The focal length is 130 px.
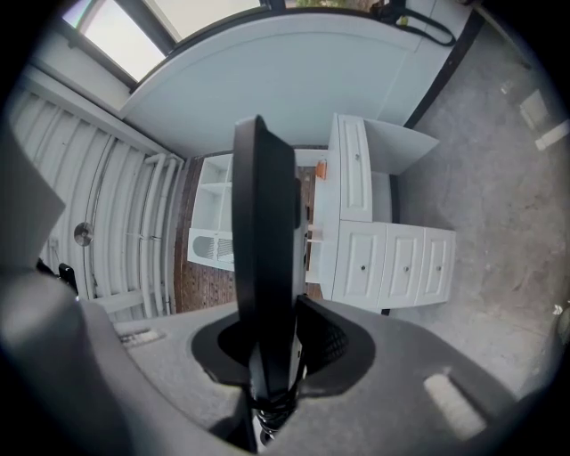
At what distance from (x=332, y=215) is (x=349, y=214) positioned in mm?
104

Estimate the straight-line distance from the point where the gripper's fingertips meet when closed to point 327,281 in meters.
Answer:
0.575

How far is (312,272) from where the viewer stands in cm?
107.5

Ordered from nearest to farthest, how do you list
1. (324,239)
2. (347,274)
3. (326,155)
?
(347,274), (324,239), (326,155)

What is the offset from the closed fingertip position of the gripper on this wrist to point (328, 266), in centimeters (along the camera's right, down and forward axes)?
(21.0, 13.0, 53.2)

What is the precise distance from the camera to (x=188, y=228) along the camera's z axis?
147.4cm

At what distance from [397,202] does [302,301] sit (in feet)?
4.749

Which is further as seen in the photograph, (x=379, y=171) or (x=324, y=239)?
(x=379, y=171)

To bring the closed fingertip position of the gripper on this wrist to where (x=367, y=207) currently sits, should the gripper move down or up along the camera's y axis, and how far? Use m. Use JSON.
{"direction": "up", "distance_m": 0.154}

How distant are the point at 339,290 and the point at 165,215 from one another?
6.563ft

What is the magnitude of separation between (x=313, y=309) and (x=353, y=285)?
21.96 inches

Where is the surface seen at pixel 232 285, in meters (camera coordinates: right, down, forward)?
(-0.590, 0.596, 1.322)

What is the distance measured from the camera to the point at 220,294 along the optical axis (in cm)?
133.8

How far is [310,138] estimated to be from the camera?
3.938ft

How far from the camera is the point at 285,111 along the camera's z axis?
0.909 metres

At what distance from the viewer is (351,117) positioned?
0.570 meters

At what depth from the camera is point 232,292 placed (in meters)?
1.318

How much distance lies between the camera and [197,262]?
1048 mm

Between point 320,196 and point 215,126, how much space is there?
127.0 centimetres

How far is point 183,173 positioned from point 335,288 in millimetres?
2254

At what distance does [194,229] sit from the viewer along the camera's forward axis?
1.071 m

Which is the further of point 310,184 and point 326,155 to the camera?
point 310,184

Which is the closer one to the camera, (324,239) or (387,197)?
(324,239)

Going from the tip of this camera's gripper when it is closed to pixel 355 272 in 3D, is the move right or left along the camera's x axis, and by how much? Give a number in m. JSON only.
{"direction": "right", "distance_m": 0.303}

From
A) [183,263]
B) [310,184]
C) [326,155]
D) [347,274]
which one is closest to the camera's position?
[347,274]

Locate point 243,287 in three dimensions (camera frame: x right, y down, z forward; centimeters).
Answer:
(-2.0, 2.6, 5.6)

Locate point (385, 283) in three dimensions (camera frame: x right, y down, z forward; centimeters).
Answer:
(44.2, 24.3, 50.5)
